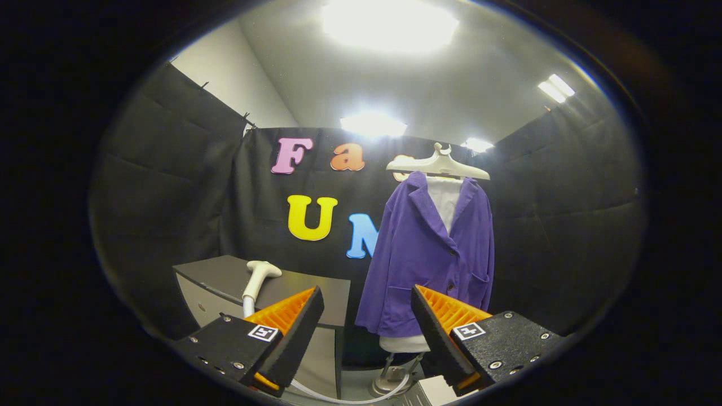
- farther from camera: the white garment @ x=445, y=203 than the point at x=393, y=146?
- No.
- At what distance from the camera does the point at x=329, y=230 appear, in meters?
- Its depth is about 1.087 meters.
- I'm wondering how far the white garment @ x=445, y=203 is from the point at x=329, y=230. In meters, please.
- They're about 0.733 meters apart.
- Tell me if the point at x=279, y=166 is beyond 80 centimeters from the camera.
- Yes.
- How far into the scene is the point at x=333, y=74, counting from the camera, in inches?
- I'd estimate 66.0 inches.
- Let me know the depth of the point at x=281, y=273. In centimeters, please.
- The point at x=281, y=273 sits about 59.5 centimeters away.
